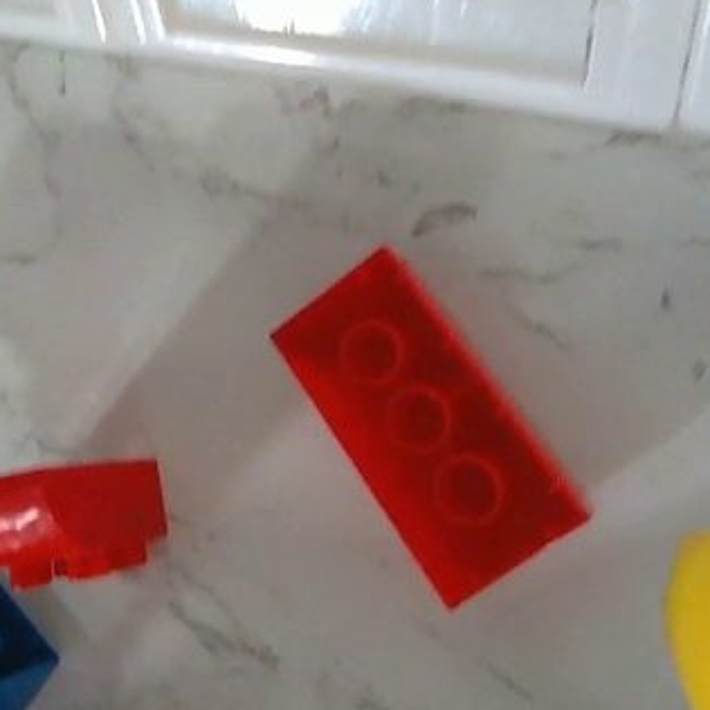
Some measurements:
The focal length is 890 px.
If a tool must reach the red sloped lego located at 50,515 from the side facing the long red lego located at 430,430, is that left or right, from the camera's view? Right
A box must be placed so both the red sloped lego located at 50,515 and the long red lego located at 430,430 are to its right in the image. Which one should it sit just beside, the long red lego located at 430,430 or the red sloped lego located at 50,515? The red sloped lego
